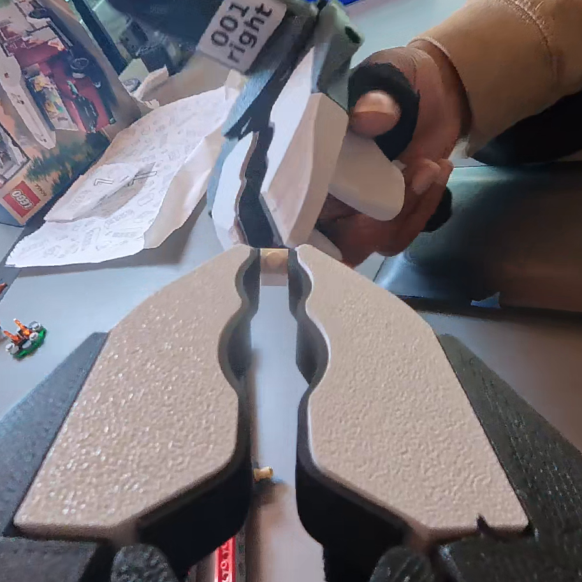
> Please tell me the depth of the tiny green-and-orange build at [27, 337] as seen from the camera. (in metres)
0.404
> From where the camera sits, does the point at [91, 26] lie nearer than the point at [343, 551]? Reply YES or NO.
NO
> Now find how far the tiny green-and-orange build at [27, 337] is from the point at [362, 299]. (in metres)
0.376
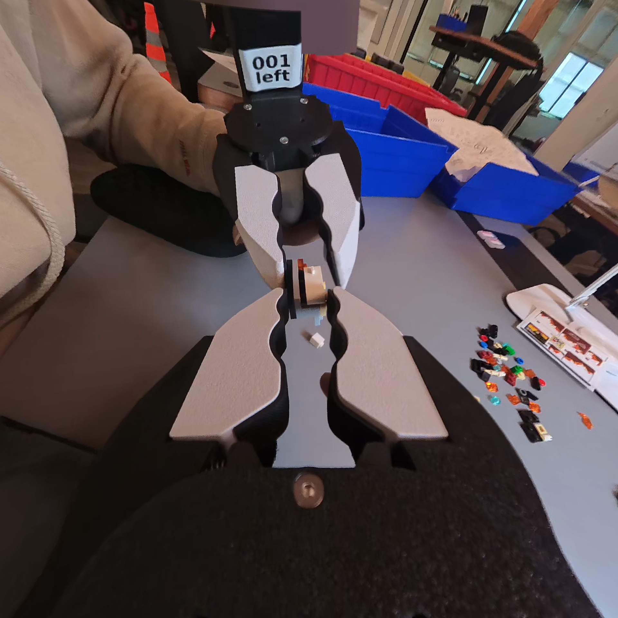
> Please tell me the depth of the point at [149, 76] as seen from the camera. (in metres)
0.275
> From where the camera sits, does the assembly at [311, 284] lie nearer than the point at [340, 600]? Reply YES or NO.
NO
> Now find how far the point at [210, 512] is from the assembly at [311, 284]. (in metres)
0.104
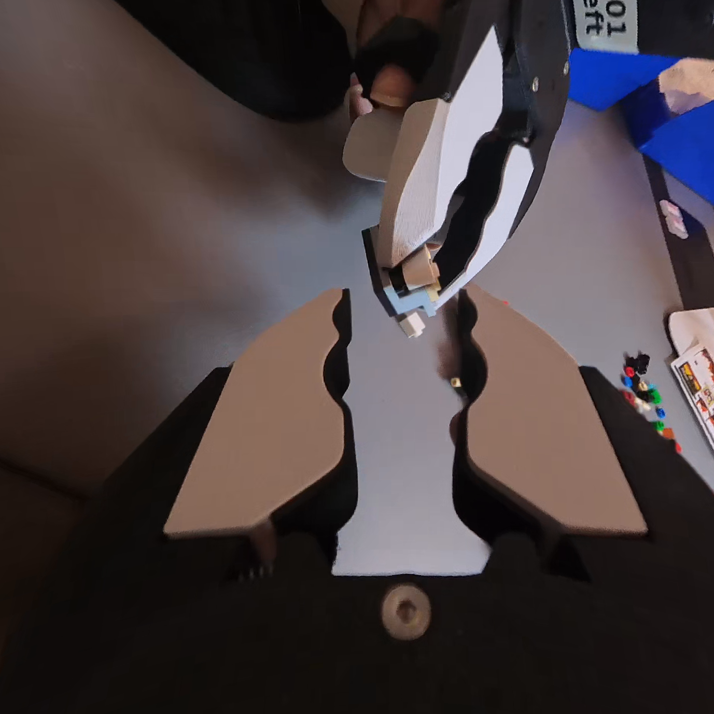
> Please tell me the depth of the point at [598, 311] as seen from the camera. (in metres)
0.320
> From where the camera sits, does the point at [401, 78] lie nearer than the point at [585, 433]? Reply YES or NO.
NO
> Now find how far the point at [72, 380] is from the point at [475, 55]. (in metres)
0.174
